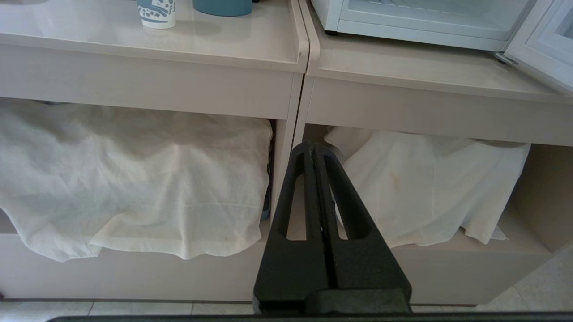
Which is further off, the surface at column 429, row 41 or the table at column 233, row 40? Format: JSON
Answer:
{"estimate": "surface at column 429, row 41"}
How much more distant from the viewpoint is the surface at column 105, row 185 than the surface at column 363, row 24, in cm? Format: JSON
Answer:
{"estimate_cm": 18.1}
What's farther from the viewpoint: the surface at column 459, row 69 or the surface at column 164, row 78? Format: JSON
Answer:
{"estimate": "surface at column 459, row 69"}
Depth reading at the surface at column 476, row 224, in cm? Format: JSON
Answer:
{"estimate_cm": 84.1}
Compute the depth of the surface at column 212, row 282 in camera coordinates. In cm, please. Format: JSON
Answer:
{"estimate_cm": 89.6}
